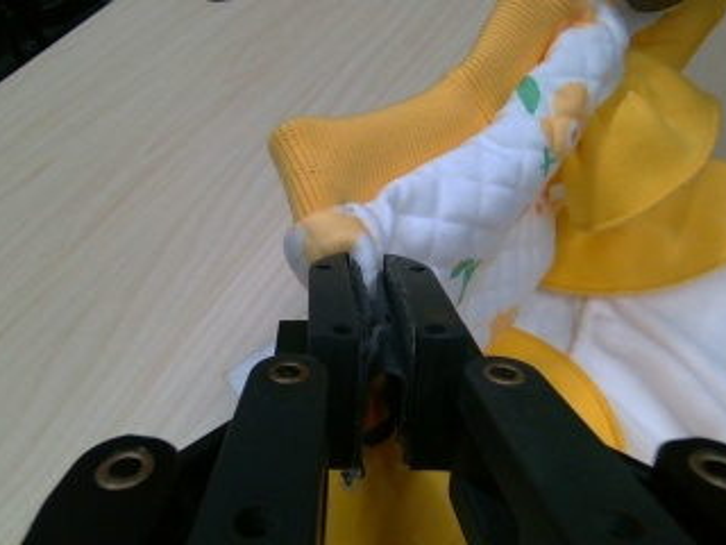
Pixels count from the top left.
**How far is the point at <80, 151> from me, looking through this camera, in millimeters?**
It's roughly 299 mm from the lens.

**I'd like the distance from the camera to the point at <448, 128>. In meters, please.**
The camera is 0.127 m from the point at <448, 128>.

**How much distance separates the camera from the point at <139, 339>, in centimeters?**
Roughly 22.3 cm.

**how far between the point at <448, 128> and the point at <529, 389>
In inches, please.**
It comes to 3.1 in.

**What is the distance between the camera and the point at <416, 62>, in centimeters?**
Maybe 31.9 cm.

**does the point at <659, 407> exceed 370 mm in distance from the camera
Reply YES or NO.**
NO

